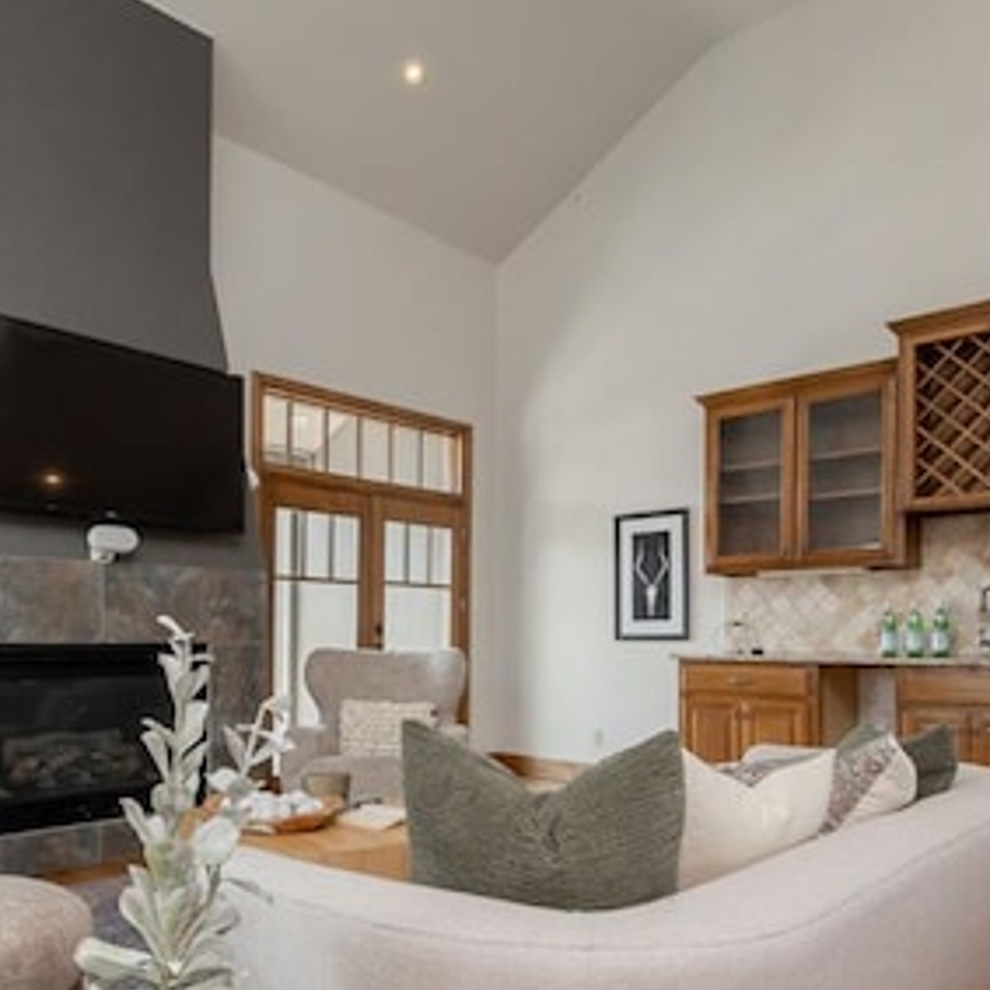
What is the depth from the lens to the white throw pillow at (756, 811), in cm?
148.0
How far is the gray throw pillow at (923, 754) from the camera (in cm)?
197.8
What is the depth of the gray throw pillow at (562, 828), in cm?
124.1
